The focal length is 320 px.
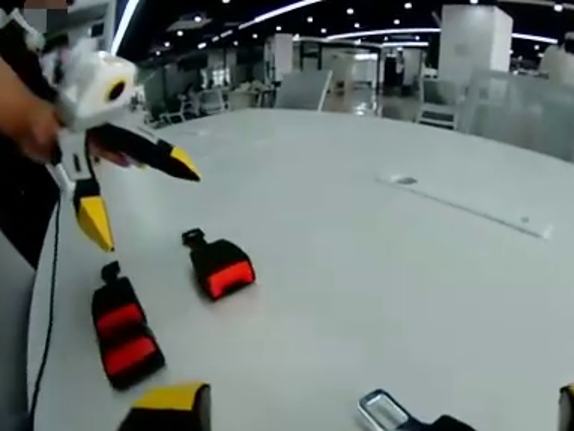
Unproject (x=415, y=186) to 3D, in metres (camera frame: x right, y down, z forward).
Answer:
(0.207, -0.050, 0.486)

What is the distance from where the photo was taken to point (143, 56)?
5362mm

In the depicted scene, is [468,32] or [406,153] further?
[468,32]

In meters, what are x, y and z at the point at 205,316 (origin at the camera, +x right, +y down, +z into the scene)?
(-0.075, 0.084, 0.263)

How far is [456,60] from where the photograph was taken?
3.90 metres

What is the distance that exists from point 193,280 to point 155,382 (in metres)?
0.13

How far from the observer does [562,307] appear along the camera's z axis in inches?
7.87

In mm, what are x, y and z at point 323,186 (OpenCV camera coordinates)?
(59, -47, 515)

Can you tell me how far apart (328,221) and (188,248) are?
0.587 feet

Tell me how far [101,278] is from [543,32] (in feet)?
22.69

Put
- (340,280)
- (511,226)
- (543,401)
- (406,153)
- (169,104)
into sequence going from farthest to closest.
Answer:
(169,104), (406,153), (511,226), (340,280), (543,401)

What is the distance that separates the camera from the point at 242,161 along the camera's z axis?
2.341 feet

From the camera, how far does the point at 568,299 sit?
206 mm

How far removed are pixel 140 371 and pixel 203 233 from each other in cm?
21.4

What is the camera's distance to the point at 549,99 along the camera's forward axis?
2.303 ft

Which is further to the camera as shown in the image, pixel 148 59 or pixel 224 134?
pixel 148 59

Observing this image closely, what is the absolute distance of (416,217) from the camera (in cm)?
39.1

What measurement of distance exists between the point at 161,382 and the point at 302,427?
11.2cm

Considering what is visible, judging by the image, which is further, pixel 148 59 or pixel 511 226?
pixel 148 59

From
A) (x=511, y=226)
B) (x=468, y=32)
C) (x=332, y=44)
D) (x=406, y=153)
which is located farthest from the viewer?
(x=332, y=44)

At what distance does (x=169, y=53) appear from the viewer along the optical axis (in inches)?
221.07

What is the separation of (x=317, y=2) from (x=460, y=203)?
6591mm

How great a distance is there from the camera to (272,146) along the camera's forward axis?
2.716 feet
